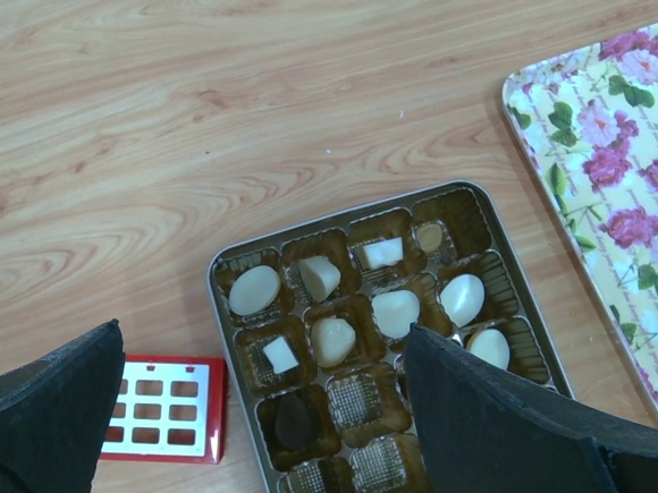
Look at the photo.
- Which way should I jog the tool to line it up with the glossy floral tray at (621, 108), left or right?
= right
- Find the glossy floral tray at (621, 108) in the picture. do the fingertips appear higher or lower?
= Lower
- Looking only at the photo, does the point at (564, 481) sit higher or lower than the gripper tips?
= Lower
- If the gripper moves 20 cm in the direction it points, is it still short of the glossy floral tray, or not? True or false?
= True
